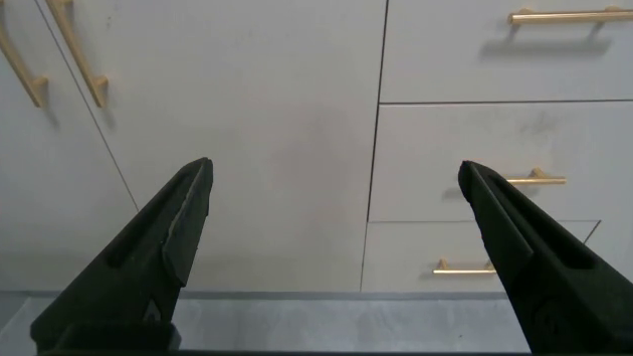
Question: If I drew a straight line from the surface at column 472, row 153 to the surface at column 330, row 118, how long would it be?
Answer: 20.5 cm

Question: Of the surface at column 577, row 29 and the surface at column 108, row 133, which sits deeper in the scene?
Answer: The surface at column 108, row 133

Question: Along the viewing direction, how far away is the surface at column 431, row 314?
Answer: 72.1 cm

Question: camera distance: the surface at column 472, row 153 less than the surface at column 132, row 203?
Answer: Yes

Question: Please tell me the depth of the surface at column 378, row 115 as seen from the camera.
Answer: 42.2 cm

